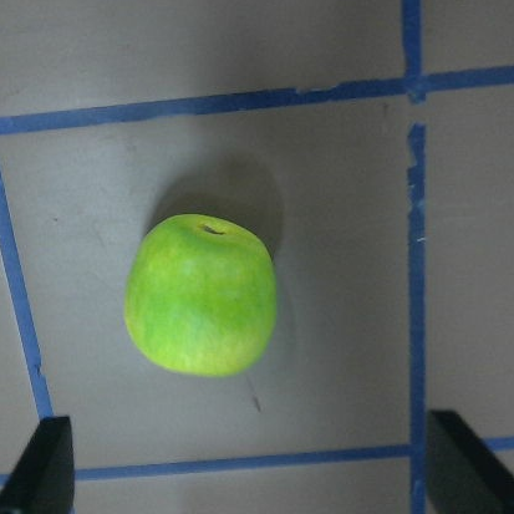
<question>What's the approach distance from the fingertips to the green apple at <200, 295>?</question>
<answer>roughly 0.11 m</answer>
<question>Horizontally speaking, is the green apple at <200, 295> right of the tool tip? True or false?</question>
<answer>false</answer>
